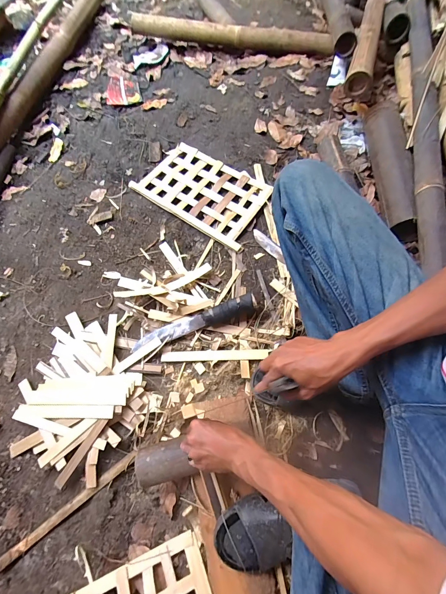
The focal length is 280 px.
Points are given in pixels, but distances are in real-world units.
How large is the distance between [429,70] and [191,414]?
1097mm

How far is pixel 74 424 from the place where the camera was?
1.971ft

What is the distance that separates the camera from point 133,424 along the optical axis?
609mm

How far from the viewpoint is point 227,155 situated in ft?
2.93

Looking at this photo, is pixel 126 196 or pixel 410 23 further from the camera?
pixel 410 23

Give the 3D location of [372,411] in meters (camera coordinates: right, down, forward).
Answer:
(0.308, 0.236, 0.586)

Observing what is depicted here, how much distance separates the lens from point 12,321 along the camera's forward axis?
715 millimetres

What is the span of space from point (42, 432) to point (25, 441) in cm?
4.0

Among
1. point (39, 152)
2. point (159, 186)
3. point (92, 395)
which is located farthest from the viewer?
point (39, 152)

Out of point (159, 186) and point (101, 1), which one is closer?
point (159, 186)

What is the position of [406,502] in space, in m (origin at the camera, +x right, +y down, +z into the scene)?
(0.197, 0.220, 0.305)

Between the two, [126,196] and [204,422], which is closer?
[204,422]

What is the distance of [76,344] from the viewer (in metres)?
0.67

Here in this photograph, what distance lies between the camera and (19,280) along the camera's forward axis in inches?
29.85

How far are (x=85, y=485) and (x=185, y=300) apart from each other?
434 millimetres

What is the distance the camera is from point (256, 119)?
0.97 metres

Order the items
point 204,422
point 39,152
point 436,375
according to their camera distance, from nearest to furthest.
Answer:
point 436,375 < point 204,422 < point 39,152

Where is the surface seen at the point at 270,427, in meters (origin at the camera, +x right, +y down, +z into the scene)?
(0.098, 0.270, 0.587)

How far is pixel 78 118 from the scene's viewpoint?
0.98m

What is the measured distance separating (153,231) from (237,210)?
24.6 cm

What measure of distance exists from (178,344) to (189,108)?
82.9 centimetres

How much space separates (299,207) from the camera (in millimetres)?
458

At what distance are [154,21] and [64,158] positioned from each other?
61.9 centimetres
